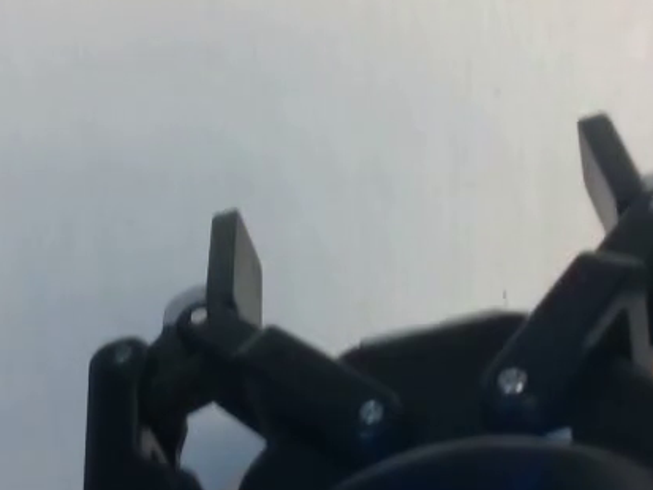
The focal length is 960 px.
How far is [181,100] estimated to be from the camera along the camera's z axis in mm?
417

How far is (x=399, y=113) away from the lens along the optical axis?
41.7cm

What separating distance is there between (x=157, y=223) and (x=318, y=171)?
0.258 ft

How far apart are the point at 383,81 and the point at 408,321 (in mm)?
115

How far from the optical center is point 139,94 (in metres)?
0.42

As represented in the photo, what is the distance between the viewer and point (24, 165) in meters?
0.43

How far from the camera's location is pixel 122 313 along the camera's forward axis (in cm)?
46.1

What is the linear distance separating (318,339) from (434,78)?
0.14 m

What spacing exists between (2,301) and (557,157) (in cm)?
26.7

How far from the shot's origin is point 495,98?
0.41 m

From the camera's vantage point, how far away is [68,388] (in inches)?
18.93

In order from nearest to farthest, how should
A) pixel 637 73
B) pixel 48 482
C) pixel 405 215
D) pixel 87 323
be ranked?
1. pixel 637 73
2. pixel 405 215
3. pixel 87 323
4. pixel 48 482

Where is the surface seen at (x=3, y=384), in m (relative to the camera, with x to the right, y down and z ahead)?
(-0.165, 0.071, 0.482)

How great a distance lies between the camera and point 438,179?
428 mm

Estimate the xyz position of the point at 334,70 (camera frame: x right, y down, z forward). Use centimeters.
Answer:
(0.3, -7.3, 41.0)

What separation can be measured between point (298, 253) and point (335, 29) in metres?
0.10

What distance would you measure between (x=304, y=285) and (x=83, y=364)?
0.12 meters

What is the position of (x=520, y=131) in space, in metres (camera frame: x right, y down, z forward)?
(0.082, -0.047, 0.418)

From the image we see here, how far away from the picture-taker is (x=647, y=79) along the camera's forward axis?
408mm

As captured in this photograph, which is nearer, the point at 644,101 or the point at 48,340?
the point at 644,101

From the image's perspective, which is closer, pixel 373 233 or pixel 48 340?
pixel 373 233

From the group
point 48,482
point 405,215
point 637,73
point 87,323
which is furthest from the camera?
point 48,482

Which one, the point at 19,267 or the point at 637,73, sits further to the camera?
the point at 19,267
